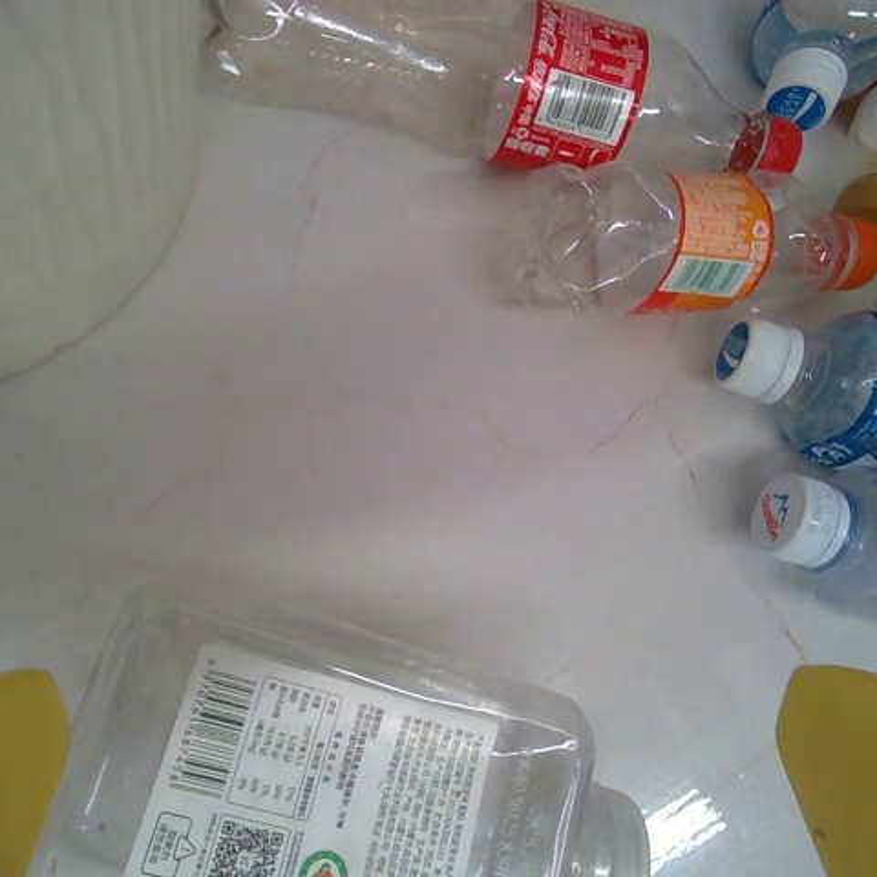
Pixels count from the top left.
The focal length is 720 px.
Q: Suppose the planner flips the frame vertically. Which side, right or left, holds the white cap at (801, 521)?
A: Right
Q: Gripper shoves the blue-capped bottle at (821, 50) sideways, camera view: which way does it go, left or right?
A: Right
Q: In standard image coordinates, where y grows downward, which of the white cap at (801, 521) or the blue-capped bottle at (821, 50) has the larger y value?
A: The white cap
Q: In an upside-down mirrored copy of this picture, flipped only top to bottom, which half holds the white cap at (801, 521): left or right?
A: Right
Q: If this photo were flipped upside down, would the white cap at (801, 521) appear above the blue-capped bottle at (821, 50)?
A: Yes
